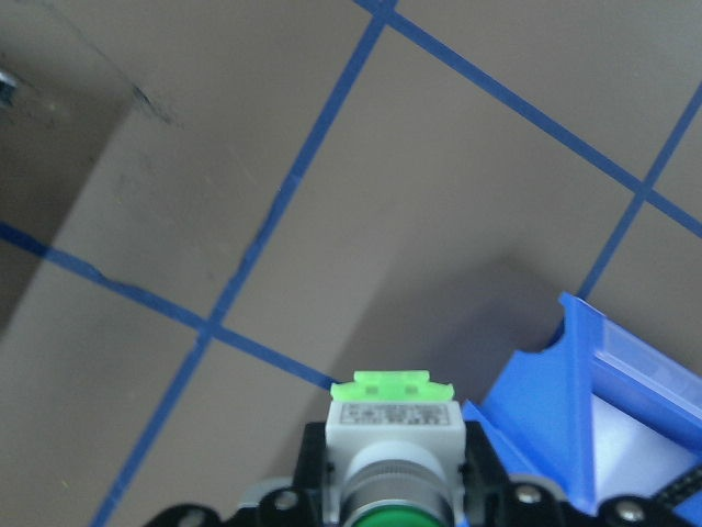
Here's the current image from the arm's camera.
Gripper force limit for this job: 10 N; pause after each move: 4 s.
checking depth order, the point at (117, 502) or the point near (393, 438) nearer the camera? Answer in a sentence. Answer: The point near (393, 438) is closest.
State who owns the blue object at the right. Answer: The photo can't show who owns it.
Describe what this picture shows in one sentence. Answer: A gripper with white, black and green parts is seen over a greyish surface crossed by blue lines, with a blue object with raised sides at the right.
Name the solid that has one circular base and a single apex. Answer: A cone
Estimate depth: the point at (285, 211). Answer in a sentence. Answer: The depth is 0.335 meters.
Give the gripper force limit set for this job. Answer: The gripper force limit is 10 N.
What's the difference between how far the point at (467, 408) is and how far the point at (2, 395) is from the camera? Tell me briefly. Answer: by 0.063 meters
